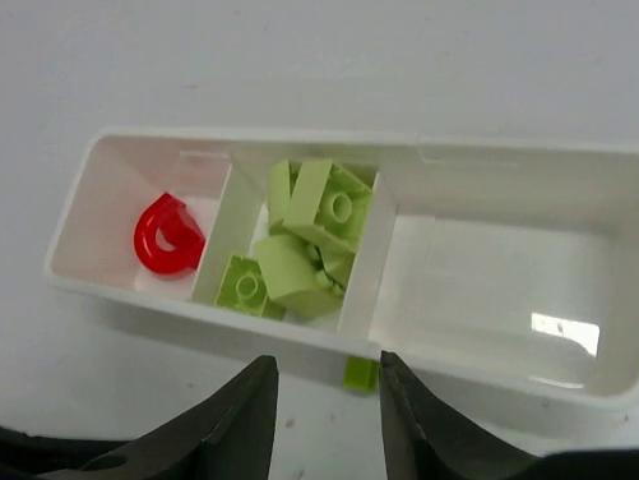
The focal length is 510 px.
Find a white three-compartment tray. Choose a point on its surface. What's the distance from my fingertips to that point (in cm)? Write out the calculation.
Where the fingertips would meet: at (327, 365), depth ≈ 14.9 cm
White three-compartment tray: at (512, 263), depth ≈ 24.8 cm
Forward = object depth - fingertip depth = 24.8 - 14.9 = 9.9 cm
Right of the fingertips ≈ 8.7 cm
Down from the fingertips ≈ -3.7 cm
Straight-line distance = √(forward² + right² + down²) = √(9.9² + 8.7² + (-3.7)²) = 13.7 cm
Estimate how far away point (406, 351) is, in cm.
25.5
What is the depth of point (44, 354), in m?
0.347
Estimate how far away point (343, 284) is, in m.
0.256
